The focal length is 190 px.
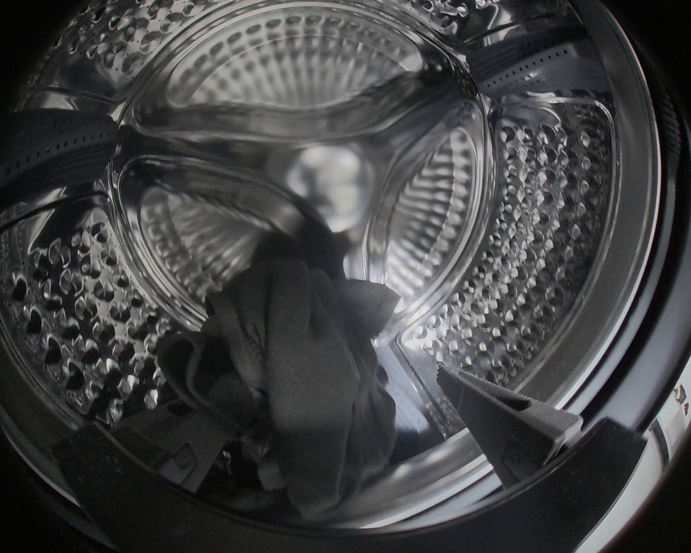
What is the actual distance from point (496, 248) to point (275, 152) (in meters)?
0.301

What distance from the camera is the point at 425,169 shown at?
0.203m

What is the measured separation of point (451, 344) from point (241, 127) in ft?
1.185

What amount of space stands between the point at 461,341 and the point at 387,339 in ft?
0.384

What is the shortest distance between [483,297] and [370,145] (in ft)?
0.796

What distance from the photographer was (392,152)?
17.0 cm

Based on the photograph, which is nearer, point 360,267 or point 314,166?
point 314,166

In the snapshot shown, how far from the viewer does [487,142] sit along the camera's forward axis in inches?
7.50

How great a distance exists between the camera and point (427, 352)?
0.839 ft

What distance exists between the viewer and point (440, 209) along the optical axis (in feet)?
0.806

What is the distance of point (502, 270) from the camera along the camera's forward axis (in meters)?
0.208

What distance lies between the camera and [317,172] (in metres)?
0.165

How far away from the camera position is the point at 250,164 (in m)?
0.152

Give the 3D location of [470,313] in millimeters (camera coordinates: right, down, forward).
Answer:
(180, 54, 235)

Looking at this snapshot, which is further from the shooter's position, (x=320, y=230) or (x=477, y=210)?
(x=477, y=210)

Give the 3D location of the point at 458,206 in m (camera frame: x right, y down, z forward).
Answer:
(0.172, -0.104, 0.247)

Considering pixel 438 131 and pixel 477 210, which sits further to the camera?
pixel 477 210

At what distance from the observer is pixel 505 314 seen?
7.47 inches

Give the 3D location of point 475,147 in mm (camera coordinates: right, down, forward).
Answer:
(186, -183, 200)

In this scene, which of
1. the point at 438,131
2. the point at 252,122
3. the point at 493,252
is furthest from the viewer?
the point at 493,252

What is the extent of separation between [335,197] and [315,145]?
0.054 meters

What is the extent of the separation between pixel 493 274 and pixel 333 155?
255 millimetres

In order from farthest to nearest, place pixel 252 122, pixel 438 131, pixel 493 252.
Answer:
pixel 493 252 > pixel 438 131 > pixel 252 122
